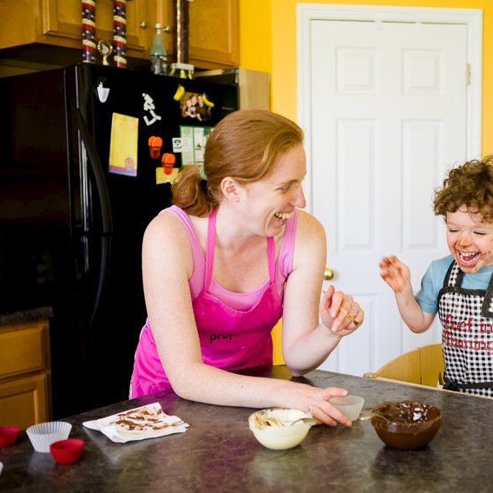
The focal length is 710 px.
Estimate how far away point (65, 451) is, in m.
1.188
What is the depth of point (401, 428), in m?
1.234
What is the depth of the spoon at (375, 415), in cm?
131.8
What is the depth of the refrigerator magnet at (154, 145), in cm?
302.1
